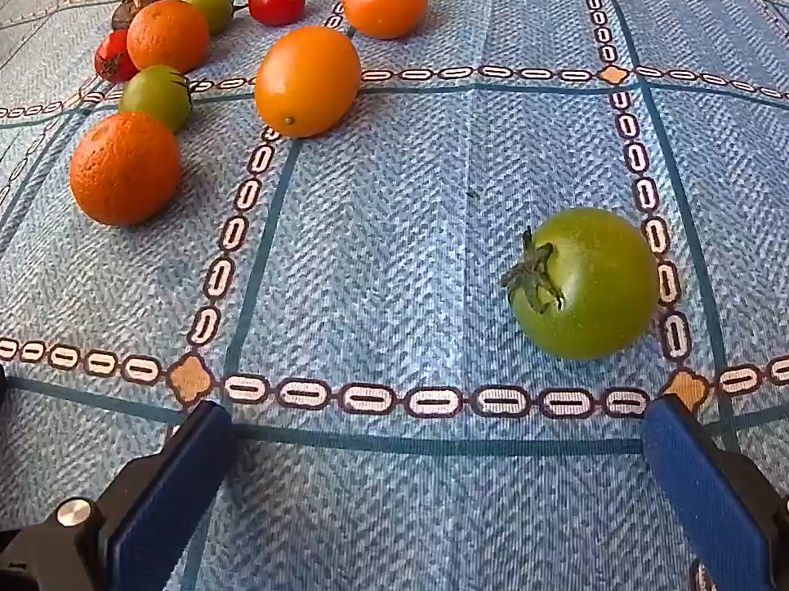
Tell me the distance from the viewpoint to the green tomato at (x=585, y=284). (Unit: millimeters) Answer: It's 99 mm away.
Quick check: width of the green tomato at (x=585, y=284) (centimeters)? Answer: That'd be about 3.3 cm.
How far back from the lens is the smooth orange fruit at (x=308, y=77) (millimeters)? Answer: Around 151 mm.
